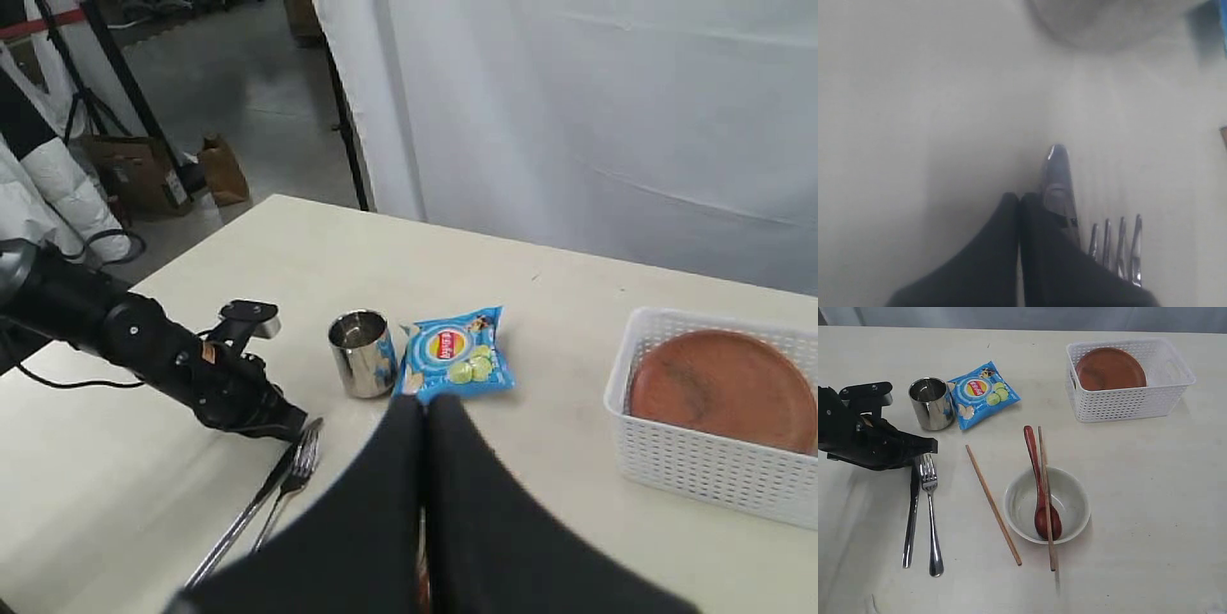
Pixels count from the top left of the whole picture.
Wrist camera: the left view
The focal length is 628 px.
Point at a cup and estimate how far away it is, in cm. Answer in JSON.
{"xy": [364, 354], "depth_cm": 66.7}
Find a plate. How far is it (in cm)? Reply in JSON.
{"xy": [722, 388], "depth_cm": 56.6}
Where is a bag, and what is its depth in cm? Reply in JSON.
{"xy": [458, 352], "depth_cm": 68.0}
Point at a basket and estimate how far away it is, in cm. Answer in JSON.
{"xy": [716, 448], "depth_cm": 48.6}
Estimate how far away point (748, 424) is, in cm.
54.2
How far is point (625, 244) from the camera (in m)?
1.244
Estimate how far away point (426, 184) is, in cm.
145.8
